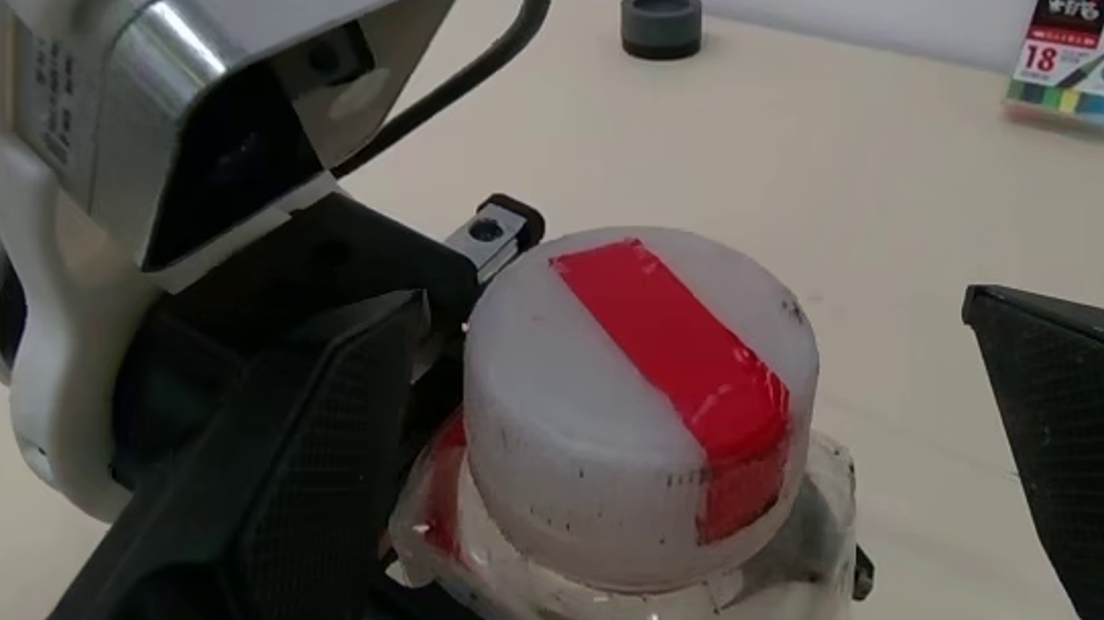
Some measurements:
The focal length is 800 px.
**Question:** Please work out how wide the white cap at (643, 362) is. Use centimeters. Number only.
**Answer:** 3.8

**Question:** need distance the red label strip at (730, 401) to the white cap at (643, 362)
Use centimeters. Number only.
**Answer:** 1.0

